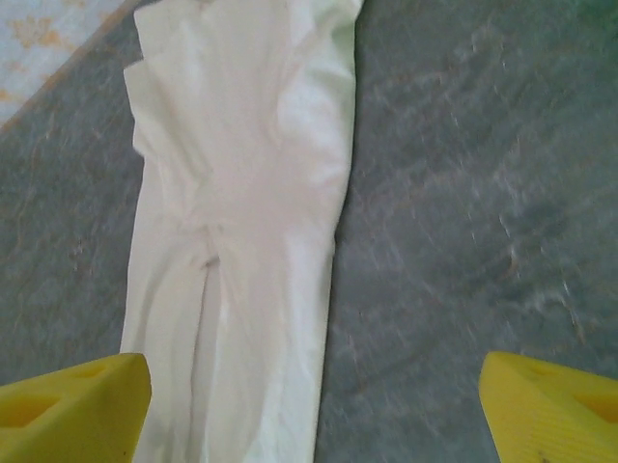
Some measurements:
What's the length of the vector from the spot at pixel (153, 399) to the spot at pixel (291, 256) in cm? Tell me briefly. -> Around 22.8 cm, point to point.
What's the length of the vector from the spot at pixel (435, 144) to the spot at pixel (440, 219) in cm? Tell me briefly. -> Around 4.8 cm, point to point.
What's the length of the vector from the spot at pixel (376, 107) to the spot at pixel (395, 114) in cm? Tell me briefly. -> Around 1.5 cm, point to point.
